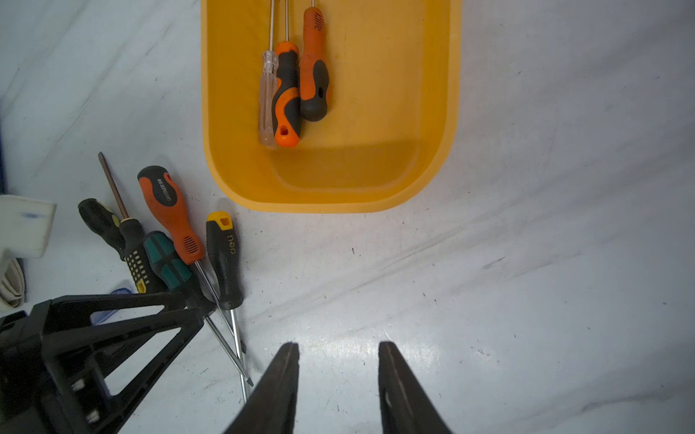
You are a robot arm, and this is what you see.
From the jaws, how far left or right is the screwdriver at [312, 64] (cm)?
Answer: 2 centimetres left
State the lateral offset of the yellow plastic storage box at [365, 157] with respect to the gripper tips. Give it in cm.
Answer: 2 centimetres right
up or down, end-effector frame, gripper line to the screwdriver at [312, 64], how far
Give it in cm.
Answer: 10 centimetres up
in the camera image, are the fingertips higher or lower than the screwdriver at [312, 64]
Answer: lower
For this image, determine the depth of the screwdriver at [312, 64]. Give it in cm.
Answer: 19 centimetres
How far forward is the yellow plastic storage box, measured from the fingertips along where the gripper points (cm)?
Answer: 14 centimetres
